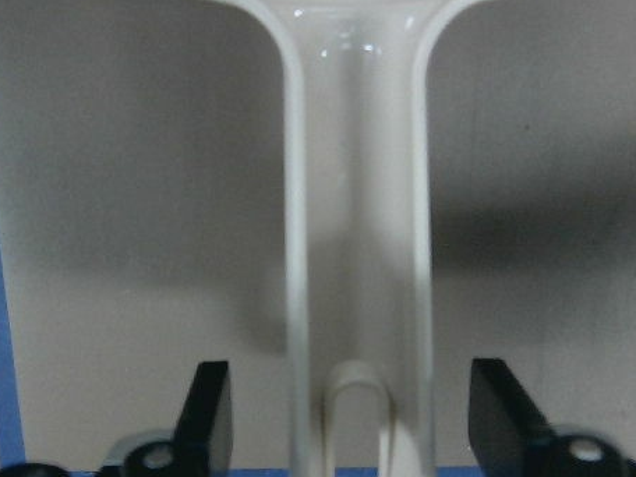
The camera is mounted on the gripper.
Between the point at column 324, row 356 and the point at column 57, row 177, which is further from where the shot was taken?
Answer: The point at column 57, row 177 is further away.
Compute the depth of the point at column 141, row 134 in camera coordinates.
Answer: Looks like 20.6 cm.
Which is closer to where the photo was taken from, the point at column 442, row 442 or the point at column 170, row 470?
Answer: It looks like the point at column 170, row 470 is nearer.
